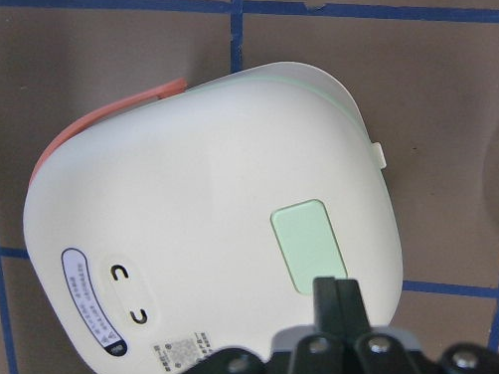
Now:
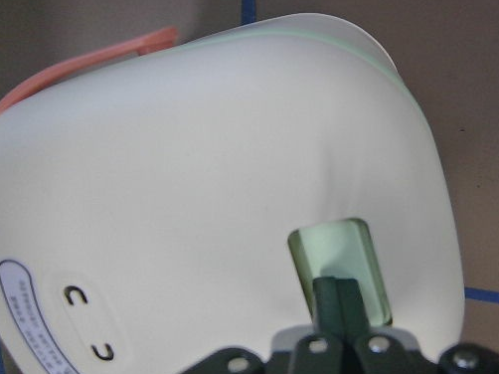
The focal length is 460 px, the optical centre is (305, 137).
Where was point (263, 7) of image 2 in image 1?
[248, 58]
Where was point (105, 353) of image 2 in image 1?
[141, 317]
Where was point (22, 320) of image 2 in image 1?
[78, 296]
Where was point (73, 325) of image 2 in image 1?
[117, 296]
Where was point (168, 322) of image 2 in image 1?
[187, 288]
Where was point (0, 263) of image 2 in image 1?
[64, 251]
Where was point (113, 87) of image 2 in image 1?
[146, 121]
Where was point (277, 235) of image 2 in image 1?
[262, 215]
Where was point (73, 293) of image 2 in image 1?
[117, 271]
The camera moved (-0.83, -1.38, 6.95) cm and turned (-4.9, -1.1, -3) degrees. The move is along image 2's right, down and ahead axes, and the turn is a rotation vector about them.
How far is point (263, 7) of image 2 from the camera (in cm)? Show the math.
In image 1: (248, 58)
Lens distortion: small
Corrected for the turn = (248, 58) rotated by (4.9, 1.1, 3) degrees = (261, 14)
Disparity in y = 14 - 7 = 7 px, too small to triangulate
Estimated depth ≈ 30.3 cm
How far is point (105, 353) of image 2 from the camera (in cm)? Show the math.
In image 1: (141, 317)
Lens distortion: small
Corrected for the turn = (141, 317) rotated by (4.9, 1.1, 3) degrees = (147, 264)
Disparity in y = 264 - 353 = -89 px
Pixels from centre = 264 - 137 = 127 px
Depth = (focal length · move down - pixels from centre · move ahead) / disparity = (460 · (-1.38) - 127 · 6.95) / (-89) = (-634.8 - 882.65) / (-89) = -1517.45 / (-89) = 17.1 cm
